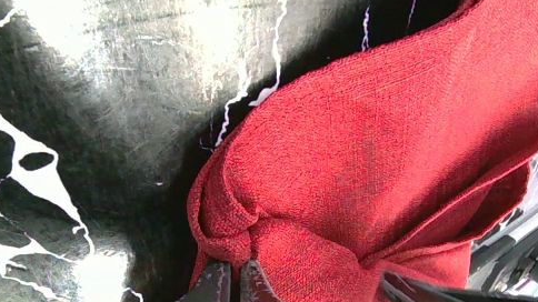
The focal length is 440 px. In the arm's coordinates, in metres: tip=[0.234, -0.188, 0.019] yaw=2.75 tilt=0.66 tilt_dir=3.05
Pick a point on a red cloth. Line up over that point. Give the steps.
Red cloth: pixel (387, 159)
Where the gripper would land: (220, 246)
Offset right in the image ~ 0.071 m
Offset up in the image ~ 0.017 m
Image right, in the arm's axes = (cos(yaw), sin(yaw)) = (cos(2.75), sin(2.75)) = (-0.924, 0.382)
Image up, in the arm's axes = (-sin(yaw), cos(yaw)) = (-0.382, -0.924)
Move = offset right * image right + offset up * image up = 0.071 * (-0.924, 0.382) + 0.017 * (-0.382, -0.924) = (-0.072, 0.011) m
Goal = tip + move = (0.234, -0.188) + (-0.072, 0.011) = (0.162, -0.177) m
Length of the move = sqrt((-0.072)**2 + 0.011**2) = 0.073 m
Lined up before moving (within 0.02 m)? 0.073 >= 0.02, so no
